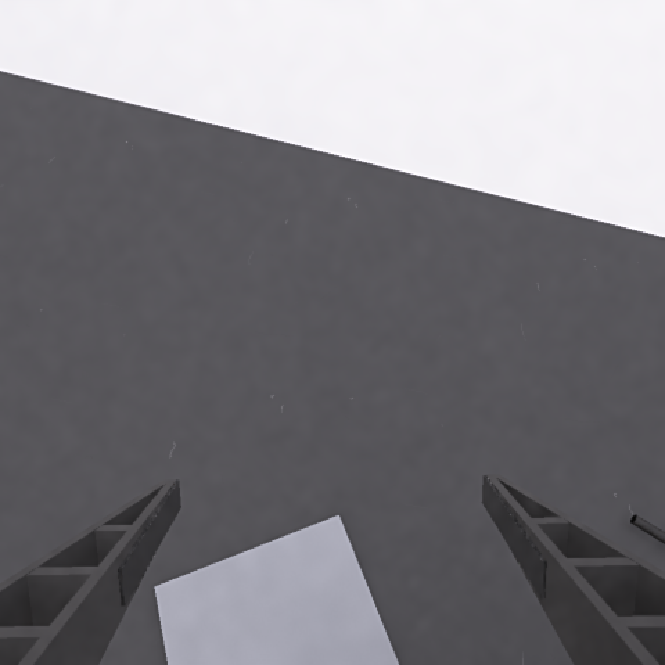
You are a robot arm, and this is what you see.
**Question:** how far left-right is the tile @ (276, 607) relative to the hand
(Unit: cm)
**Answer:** left: 2.3 cm

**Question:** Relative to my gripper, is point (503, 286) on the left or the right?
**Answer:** right

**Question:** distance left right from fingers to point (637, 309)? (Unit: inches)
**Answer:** right: 8.8 in

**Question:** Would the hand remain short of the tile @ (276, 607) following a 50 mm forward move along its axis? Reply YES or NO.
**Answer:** YES

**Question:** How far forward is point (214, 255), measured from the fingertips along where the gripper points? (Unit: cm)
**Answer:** 22.1 cm

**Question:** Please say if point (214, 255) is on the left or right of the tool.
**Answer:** left

